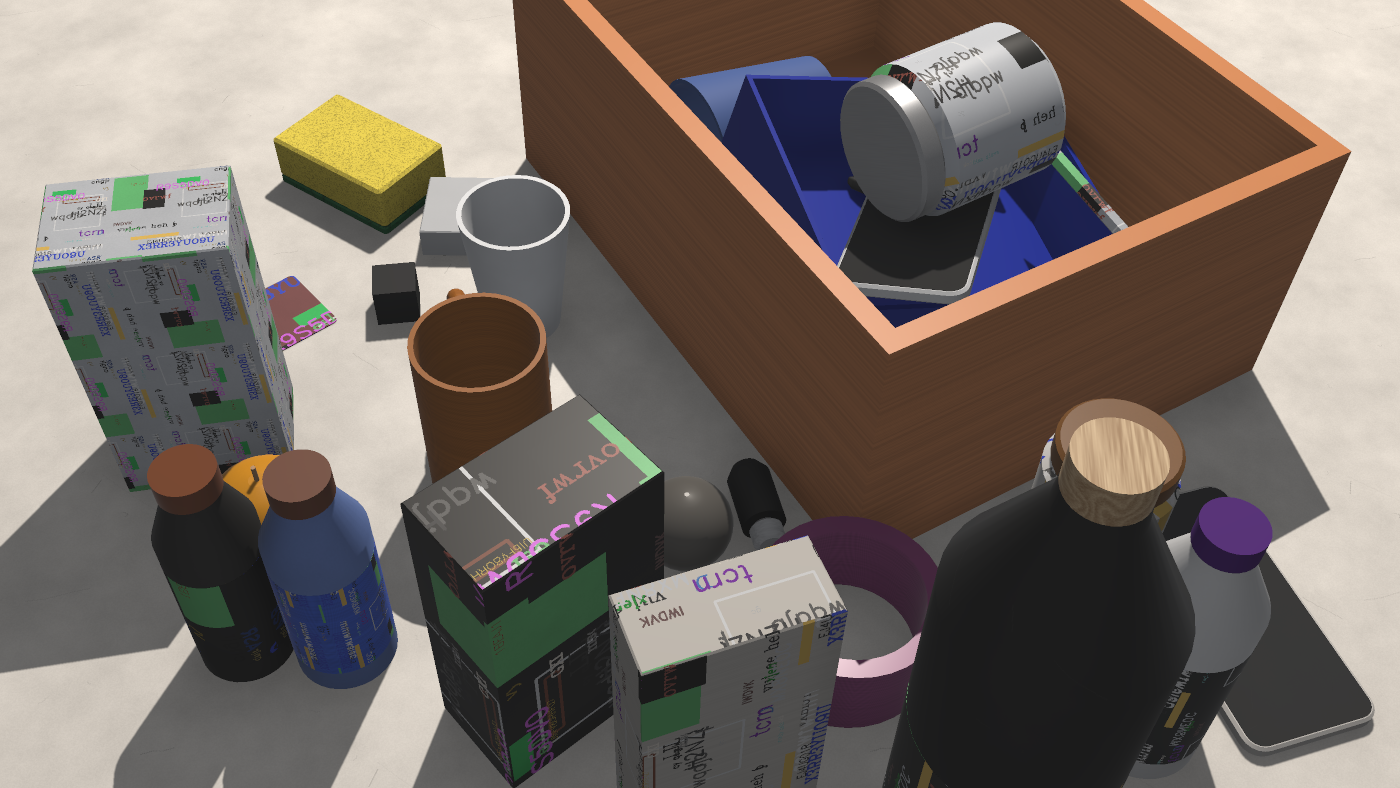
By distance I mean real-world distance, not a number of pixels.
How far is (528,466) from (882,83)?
0.292 metres

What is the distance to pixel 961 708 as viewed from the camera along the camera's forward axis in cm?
49.4

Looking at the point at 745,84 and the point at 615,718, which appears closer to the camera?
the point at 615,718

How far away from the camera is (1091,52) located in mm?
889

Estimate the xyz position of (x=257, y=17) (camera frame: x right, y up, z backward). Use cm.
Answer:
(-34.2, 29.1, -111.3)

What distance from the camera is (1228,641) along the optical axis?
2.017 feet

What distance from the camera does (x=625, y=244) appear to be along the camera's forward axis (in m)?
0.899

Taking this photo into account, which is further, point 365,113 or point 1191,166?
point 365,113

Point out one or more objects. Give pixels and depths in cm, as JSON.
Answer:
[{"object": "jar", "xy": [953, 122], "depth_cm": 73.9}, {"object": "bottle", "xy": [325, 573], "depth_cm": 65.4}]

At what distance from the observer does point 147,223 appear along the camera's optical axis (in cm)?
70.1

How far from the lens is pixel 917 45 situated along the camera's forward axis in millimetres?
1048

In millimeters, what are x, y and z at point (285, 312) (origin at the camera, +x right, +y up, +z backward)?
(-259, 51, -900)

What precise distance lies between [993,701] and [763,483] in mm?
323

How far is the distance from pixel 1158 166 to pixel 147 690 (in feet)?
2.112

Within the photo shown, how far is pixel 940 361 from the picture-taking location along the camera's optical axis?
68.3 centimetres

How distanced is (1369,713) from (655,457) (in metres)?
0.396

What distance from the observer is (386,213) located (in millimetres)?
939
